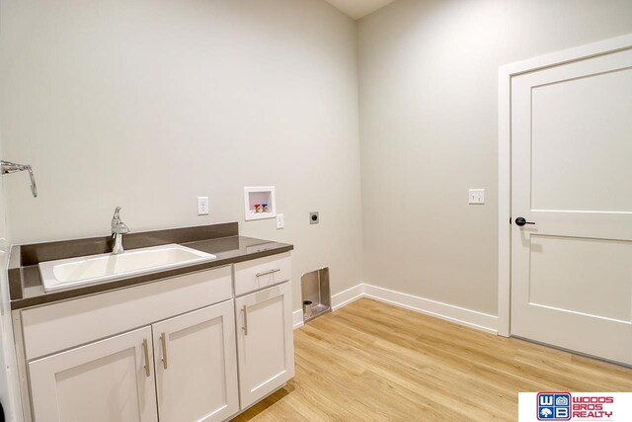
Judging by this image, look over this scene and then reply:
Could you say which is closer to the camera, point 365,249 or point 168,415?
point 168,415

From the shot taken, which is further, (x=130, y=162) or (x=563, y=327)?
(x=563, y=327)

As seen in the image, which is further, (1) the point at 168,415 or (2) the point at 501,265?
(2) the point at 501,265

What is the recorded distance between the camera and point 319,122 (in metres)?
2.82

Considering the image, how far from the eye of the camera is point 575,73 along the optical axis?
79.7 inches

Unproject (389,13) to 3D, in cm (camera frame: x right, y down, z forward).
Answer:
(67, -180, 288)

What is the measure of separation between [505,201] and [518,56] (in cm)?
102

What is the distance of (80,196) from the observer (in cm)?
161

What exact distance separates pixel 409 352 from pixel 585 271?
1.28 m

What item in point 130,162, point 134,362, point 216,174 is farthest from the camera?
point 216,174

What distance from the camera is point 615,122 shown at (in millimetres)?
1928

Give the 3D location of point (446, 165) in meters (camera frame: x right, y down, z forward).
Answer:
(1.10, -0.38, 2.65)

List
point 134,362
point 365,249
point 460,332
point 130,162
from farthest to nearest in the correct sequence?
point 365,249
point 460,332
point 130,162
point 134,362

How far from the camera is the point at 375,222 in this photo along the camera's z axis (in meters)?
3.21

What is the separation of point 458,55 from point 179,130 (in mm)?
2190

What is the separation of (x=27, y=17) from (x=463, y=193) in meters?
2.87

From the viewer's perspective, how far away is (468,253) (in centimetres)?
260

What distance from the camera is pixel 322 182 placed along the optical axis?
287 centimetres

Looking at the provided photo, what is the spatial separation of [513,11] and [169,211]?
269cm

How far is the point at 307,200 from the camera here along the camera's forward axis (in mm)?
2742

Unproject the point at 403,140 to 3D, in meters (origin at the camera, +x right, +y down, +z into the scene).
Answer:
(0.80, -0.64, 2.91)

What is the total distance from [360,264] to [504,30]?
2330 millimetres

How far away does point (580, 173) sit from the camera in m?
2.06
